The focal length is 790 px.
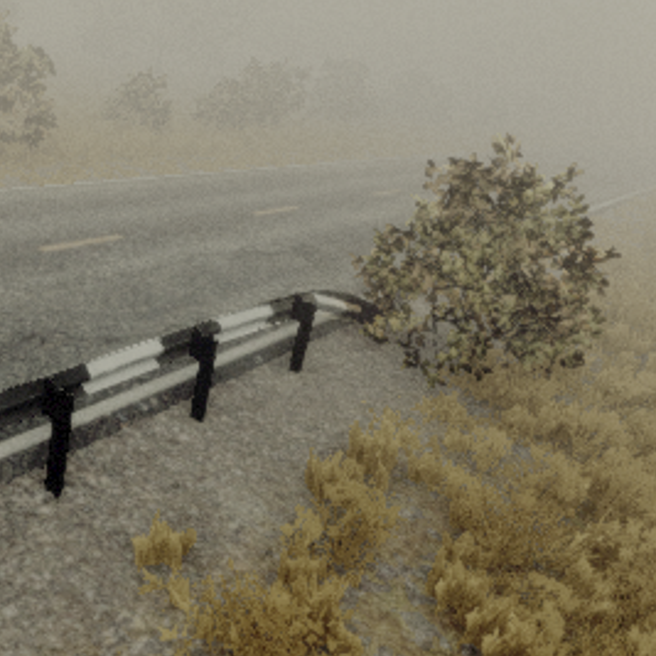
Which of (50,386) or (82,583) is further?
(50,386)

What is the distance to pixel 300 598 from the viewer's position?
5163mm

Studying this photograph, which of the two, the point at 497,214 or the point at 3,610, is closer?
the point at 3,610

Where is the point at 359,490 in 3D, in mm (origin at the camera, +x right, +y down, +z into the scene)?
(176, 1155, 6026)

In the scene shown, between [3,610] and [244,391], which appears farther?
[244,391]

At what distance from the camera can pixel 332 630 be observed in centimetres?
527

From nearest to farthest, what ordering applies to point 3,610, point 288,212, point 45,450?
point 3,610, point 45,450, point 288,212

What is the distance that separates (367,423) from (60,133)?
1461 cm

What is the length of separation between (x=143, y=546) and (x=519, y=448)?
15.4 ft

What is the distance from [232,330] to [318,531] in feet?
9.52

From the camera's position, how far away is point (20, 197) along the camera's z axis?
44.5ft

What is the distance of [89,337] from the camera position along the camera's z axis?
8.33 m

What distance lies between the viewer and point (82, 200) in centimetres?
1421

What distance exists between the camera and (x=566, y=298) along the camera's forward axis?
978cm

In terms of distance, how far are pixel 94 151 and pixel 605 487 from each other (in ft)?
50.4

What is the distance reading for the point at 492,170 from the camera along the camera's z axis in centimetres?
930

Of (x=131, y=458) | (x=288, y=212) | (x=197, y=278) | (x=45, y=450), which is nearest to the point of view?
(x=45, y=450)

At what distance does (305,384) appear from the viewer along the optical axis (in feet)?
29.8

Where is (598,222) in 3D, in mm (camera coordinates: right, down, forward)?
(7343, -3115, 24344)

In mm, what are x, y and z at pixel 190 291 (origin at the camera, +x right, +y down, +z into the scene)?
(-1887, -507, 10522)
